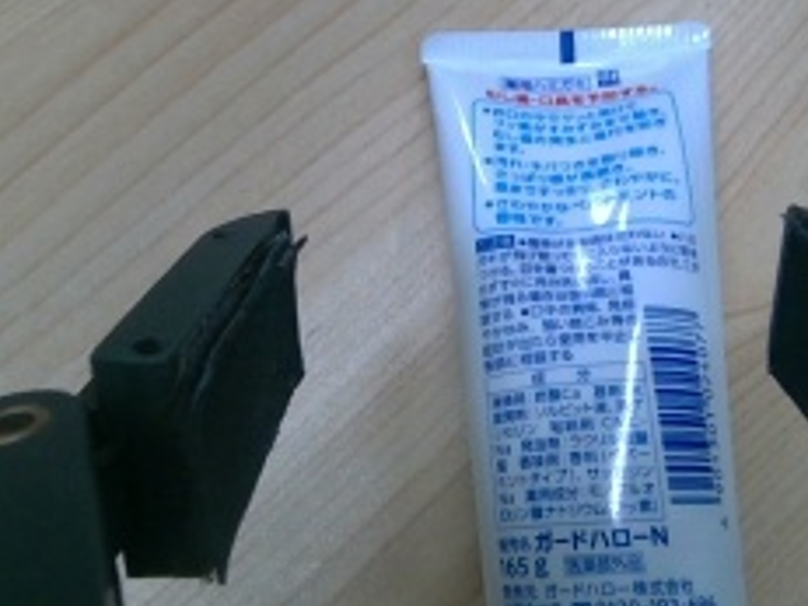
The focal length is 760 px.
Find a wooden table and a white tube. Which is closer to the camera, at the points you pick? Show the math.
Wooden table: pixel (71, 8), depth ≈ 17.8 cm
White tube: pixel (599, 338), depth ≈ 14.4 cm
Compare the depths: 14.4 < 17.8
Answer: white tube
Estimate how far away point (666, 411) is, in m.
0.141
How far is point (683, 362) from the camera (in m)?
0.144
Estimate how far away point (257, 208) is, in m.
0.163
